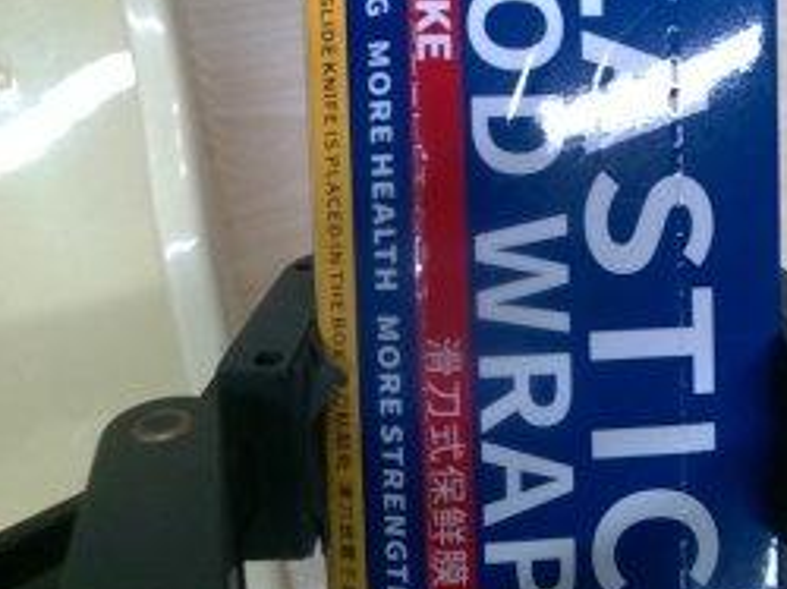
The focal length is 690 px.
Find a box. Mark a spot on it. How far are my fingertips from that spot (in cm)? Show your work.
Where the fingertips would meet: at (518, 300), depth ≈ 11.4 cm
Box: at (539, 14), depth ≈ 7.7 cm
Forward = object depth - fingertip depth = 7.7 - 11.4 = -3.7 cm
Right of the fingertips ≈ -0.1 cm
Down from the fingertips ≈ -3.5 cm
Distance = √(forward² + right² + down²) = √((-3.7)² + (-0.1)² + (-3.5)²) = 5.1 cm
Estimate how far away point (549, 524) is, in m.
0.079
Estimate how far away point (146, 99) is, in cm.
14.5
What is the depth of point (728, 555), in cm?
8.1
